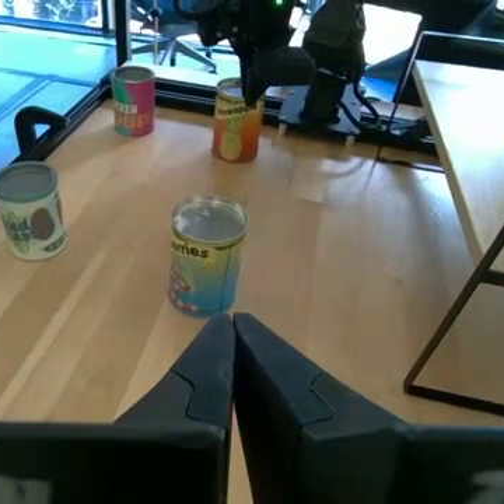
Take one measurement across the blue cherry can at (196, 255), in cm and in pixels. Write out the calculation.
Real size ≈ 6.1 cm
Edge pixels: (171, 255), (240, 257)
Size in the image = √((240 − 171)² + (257 − 255)²) = 69 px
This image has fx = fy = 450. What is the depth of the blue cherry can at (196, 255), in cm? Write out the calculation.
Depth = focal length × real size ÷ size in the image = 450 × 6.1 ÷ 69 = 39.8 cm
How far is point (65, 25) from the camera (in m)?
3.590
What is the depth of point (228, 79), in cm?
62.6
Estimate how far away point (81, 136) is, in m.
0.695
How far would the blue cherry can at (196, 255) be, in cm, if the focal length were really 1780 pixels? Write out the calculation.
Depth = focal length × real size ÷ size in the image = 1780 × 6.1 ÷ 69 = 157.4 cm
